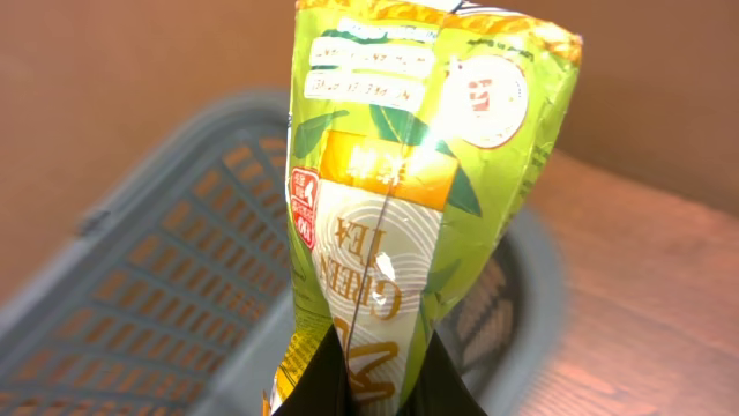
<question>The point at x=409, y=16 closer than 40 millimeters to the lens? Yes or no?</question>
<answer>No.</answer>
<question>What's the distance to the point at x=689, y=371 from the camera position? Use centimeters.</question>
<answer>Roughly 37.8 centimeters.</answer>
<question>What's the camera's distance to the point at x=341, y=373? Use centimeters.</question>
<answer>Roughly 7.1 centimeters.</answer>
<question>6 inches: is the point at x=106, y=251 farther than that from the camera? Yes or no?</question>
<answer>Yes.</answer>
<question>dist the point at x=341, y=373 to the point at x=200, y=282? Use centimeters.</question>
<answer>Roughly 34.8 centimeters.</answer>
